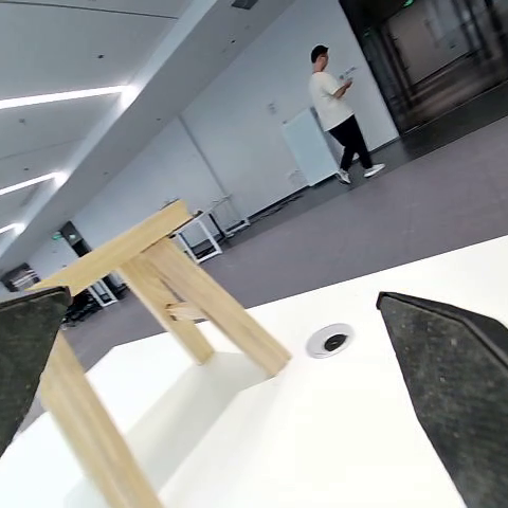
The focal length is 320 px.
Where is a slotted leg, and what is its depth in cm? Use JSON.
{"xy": [179, 272], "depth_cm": 35.4}
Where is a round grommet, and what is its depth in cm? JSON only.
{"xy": [331, 339], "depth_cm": 37.7}
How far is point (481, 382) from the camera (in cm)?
6.0
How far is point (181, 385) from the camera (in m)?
0.49
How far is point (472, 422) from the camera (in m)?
0.06
